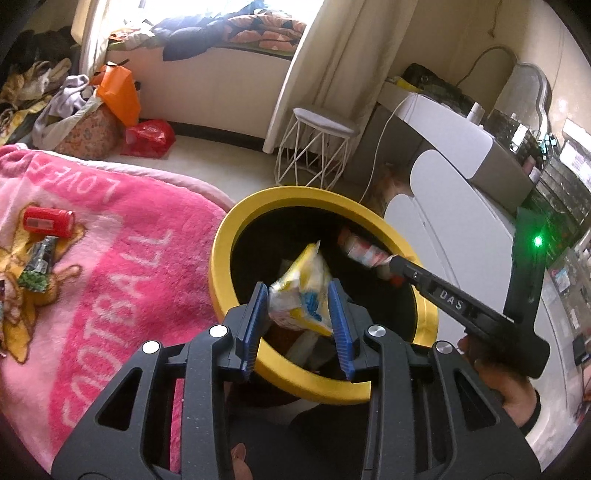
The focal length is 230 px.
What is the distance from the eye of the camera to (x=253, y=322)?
8.8cm

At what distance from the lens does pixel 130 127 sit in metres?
1.015

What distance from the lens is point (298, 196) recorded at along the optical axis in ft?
0.998

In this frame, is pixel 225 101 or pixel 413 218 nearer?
pixel 413 218

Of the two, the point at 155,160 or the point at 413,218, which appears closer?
the point at 413,218

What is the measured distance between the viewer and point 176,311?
180mm

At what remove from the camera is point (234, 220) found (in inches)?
9.02

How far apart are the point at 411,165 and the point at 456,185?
0.873 metres

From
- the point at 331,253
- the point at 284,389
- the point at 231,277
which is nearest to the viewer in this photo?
the point at 284,389

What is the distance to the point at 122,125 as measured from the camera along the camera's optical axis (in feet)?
3.286

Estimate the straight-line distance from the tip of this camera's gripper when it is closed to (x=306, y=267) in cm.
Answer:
2.8

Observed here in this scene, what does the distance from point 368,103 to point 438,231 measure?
0.938 m

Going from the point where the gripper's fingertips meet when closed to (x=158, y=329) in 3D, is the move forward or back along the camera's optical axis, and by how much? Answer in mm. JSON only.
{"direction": "forward", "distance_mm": 30}

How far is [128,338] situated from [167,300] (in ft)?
0.178

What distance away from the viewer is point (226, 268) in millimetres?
188

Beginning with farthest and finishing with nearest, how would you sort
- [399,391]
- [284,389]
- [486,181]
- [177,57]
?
[177,57], [486,181], [284,389], [399,391]

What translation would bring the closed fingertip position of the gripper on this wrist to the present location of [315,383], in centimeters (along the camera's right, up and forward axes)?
(1.5, -7.3, 0.9)

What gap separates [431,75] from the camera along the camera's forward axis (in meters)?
0.841

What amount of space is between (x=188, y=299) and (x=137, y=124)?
1466 mm

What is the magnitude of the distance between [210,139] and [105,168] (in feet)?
4.171

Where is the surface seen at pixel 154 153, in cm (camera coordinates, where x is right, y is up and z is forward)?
(-84.0, 49.2, 110.5)

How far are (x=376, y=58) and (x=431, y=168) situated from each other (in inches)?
31.68

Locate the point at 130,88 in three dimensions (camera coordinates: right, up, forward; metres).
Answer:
(-0.984, 0.880, 0.871)

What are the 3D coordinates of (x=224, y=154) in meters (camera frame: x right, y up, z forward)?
(-0.449, 0.509, 1.320)

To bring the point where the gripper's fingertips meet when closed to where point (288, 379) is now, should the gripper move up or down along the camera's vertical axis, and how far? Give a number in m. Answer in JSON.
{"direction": "down", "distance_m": 0.065}

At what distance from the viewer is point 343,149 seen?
44.20 inches

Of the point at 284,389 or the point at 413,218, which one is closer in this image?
the point at 284,389
